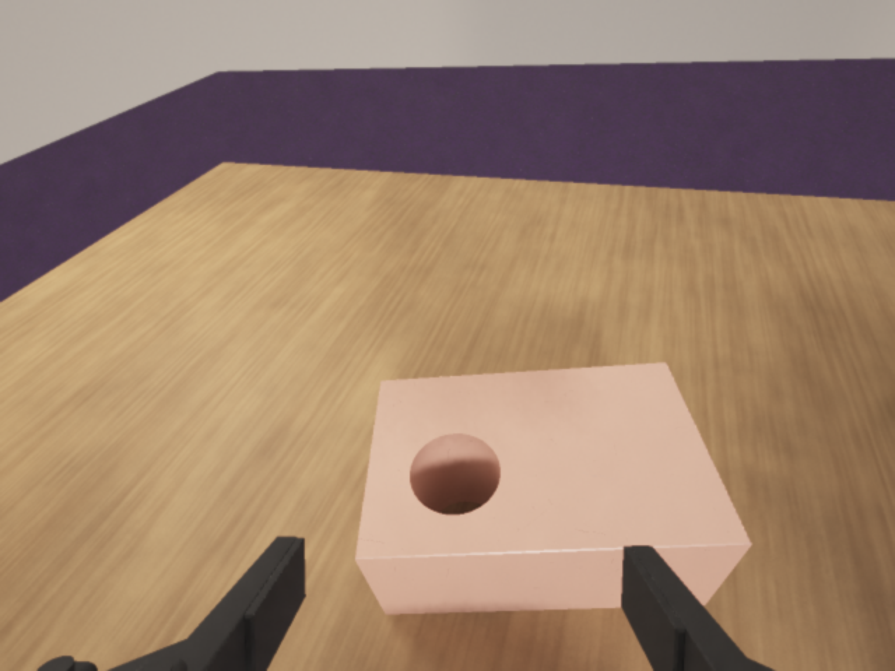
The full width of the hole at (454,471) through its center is 0.039 metres.
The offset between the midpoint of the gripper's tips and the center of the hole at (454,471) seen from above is 0.065 metres.
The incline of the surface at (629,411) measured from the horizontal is 0°.
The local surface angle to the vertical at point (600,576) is 0°.
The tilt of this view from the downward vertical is 48°.
